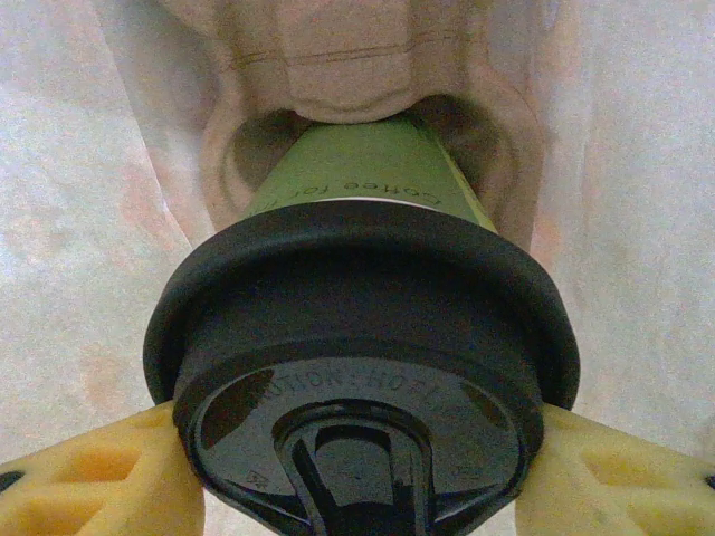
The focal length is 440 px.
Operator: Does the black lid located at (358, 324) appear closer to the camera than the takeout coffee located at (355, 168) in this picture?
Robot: Yes.
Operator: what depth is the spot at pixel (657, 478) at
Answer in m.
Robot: 0.069 metres.
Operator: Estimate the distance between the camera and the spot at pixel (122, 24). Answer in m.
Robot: 0.110 metres.
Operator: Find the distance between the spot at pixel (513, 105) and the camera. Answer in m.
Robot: 0.124 metres.
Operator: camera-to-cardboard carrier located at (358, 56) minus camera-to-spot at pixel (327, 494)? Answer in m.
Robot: 0.028 metres.
